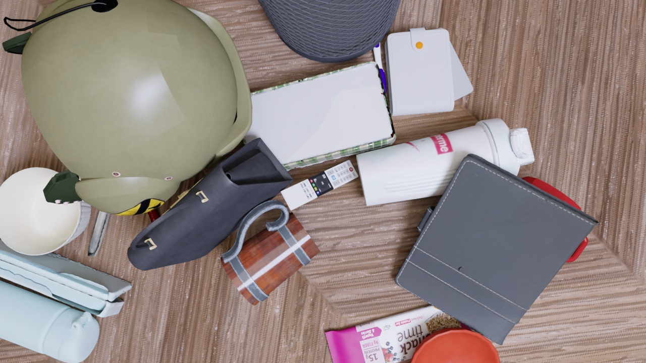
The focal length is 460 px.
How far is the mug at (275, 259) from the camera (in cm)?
60.7
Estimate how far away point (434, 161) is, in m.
0.566
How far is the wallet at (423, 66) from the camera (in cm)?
65.1
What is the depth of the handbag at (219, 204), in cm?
53.8
